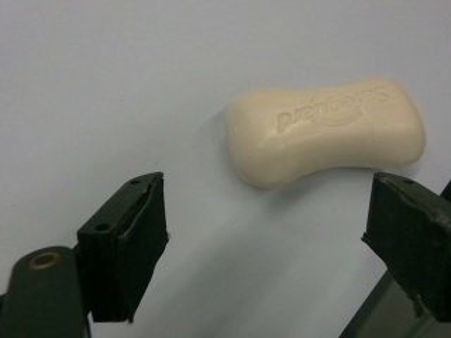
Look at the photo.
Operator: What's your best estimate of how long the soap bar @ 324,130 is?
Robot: 9.5 cm
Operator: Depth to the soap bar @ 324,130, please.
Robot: 14.0 cm
